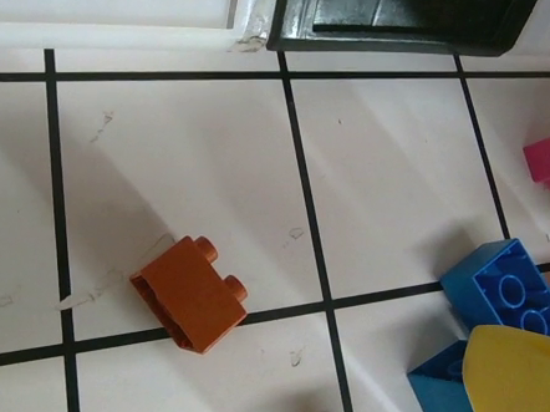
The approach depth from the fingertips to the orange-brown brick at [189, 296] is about 4.9 cm.
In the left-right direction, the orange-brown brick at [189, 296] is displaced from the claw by 0.9 cm left.
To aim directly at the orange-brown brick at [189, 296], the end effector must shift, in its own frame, down.
